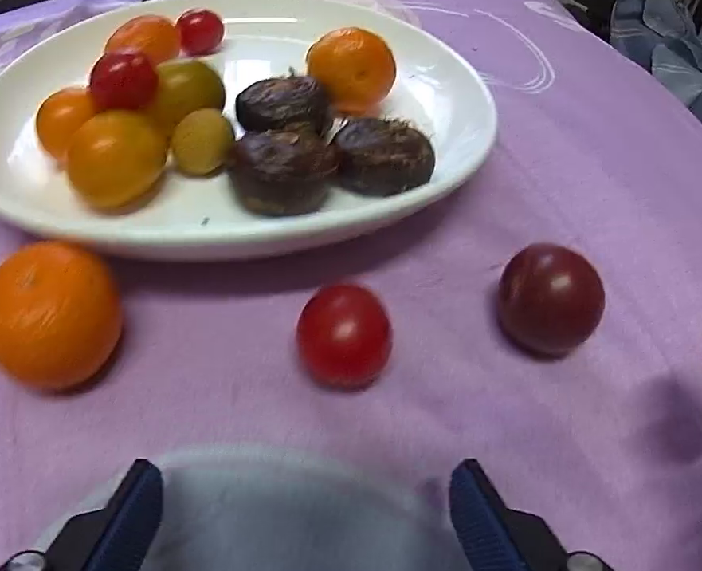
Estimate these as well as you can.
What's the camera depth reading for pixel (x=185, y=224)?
about 17.2 centimetres
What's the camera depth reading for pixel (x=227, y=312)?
about 16.0 centimetres
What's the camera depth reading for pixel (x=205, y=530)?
about 11.4 centimetres
